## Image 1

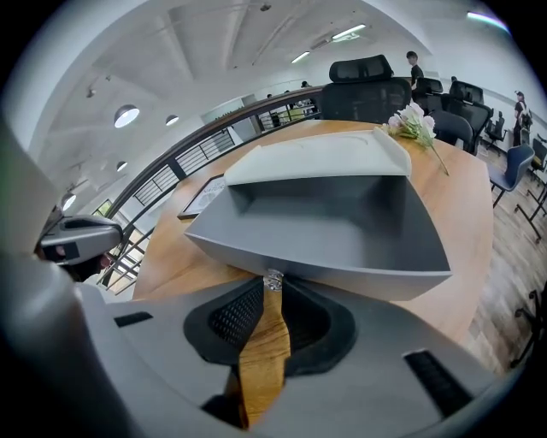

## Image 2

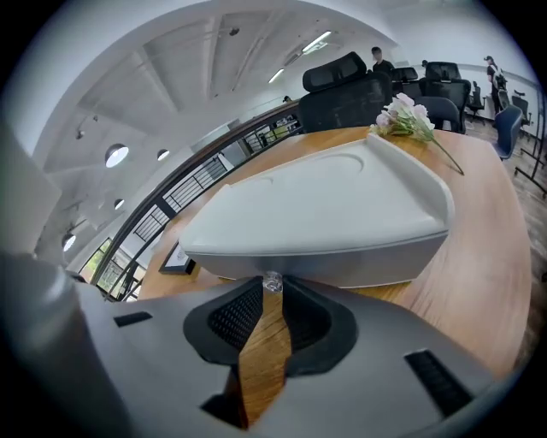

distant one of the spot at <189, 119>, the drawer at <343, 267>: The spot at <189, 119>.
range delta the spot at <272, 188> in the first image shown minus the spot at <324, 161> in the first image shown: 74 mm.
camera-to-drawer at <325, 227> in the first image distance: 147 mm.
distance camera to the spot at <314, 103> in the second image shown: 563 mm.
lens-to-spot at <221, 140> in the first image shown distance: 5221 mm.
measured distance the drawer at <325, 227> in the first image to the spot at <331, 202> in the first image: 44 mm.
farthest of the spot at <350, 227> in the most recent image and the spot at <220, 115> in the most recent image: The spot at <220, 115> in the most recent image.
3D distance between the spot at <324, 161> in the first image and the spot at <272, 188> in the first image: 100 mm.
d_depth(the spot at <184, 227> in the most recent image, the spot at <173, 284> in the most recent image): 237 mm.
